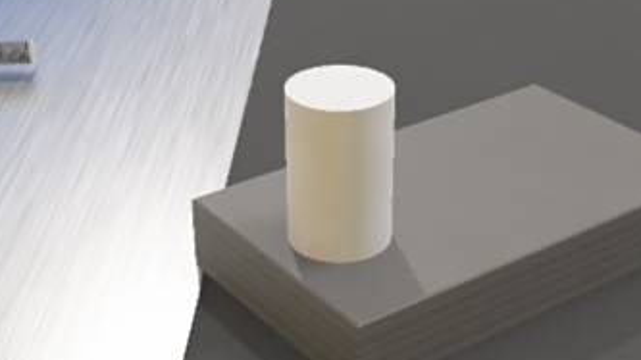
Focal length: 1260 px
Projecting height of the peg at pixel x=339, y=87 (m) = 0.035
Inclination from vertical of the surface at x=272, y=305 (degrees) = 0
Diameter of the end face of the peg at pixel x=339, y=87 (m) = 0.022
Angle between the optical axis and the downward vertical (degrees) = 62
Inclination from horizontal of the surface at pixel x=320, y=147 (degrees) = 90
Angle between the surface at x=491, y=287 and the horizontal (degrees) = 90
